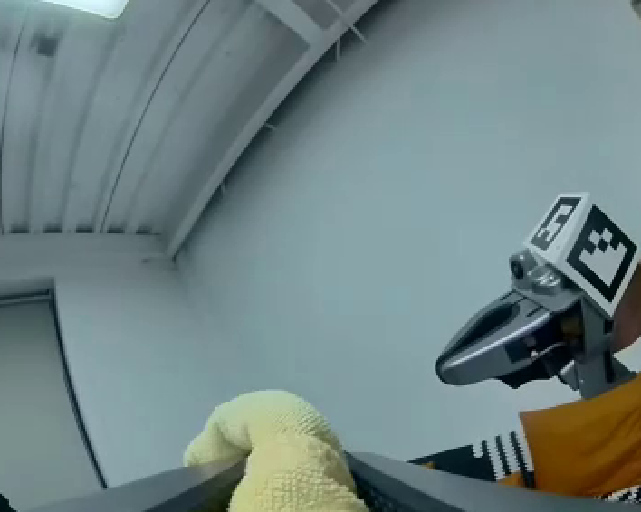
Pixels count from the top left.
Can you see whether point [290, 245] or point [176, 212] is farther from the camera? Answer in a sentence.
Between point [290, 245] and point [176, 212], the greater distance from the camera belongs to point [176, 212].
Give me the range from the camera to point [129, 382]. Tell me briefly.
Point [129, 382] lies at roughly 4.6ft from the camera.
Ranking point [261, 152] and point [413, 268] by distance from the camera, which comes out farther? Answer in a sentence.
Given point [261, 152] and point [413, 268], the farther one from the lens is point [261, 152].
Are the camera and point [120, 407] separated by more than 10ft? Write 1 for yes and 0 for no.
0
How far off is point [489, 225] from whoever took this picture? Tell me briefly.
The depth at point [489, 225] is 3.9ft.
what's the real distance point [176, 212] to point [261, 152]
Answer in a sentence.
The direct distance between point [176, 212] and point [261, 152] works out to 2.8ft.
